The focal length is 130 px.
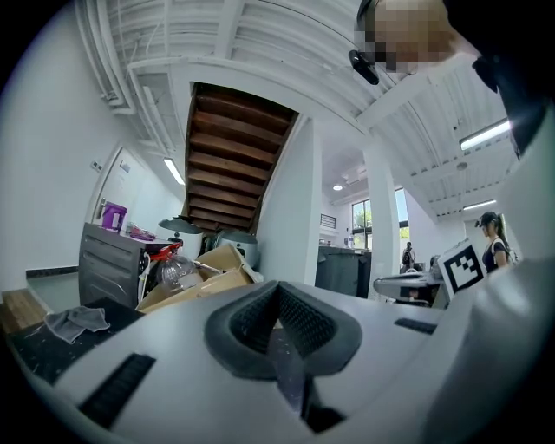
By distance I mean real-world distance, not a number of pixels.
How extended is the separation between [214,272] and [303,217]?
2.462 ft

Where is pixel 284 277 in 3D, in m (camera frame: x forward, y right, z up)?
(1.095, 0.068, -0.513)

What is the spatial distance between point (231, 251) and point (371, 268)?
134.0 cm

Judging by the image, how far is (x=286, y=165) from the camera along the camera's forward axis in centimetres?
174.3

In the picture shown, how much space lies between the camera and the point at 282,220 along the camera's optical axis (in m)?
1.446

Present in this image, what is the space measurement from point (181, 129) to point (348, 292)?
9.194 ft

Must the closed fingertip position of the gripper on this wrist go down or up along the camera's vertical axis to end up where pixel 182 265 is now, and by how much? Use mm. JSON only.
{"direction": "down", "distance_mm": 214}

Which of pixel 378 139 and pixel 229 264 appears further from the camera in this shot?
pixel 378 139

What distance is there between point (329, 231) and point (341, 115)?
19.057 feet

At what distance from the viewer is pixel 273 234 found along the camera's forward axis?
5.325 feet

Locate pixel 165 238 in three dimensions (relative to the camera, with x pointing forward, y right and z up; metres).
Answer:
(1.062, -1.116, -0.198)

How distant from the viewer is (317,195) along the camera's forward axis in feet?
3.295

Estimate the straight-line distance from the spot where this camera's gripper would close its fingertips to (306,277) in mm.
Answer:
828

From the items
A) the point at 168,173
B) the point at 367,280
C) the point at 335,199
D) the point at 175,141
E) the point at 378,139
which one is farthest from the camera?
the point at 335,199

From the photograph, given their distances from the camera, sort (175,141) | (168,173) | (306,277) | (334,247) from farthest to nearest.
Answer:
(168,173) → (175,141) → (334,247) → (306,277)

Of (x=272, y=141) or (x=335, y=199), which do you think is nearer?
(x=272, y=141)

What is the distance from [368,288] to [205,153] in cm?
260.0

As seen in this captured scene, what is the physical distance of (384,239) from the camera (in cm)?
106.9

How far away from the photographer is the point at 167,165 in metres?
2.082

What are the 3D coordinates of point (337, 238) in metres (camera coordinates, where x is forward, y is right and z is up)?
(6.200, 3.053, -1.000)

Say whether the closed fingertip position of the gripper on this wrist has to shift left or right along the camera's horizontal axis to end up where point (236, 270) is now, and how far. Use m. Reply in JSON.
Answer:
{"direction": "left", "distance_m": 0.165}

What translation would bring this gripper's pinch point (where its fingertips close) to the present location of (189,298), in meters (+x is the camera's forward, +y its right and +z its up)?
(0.302, -0.354, -0.262)

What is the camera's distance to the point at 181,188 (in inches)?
128.85

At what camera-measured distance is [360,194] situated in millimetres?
5066

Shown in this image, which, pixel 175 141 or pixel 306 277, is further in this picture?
pixel 175 141

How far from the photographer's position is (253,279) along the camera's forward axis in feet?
1.566

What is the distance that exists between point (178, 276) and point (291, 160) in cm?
162.8
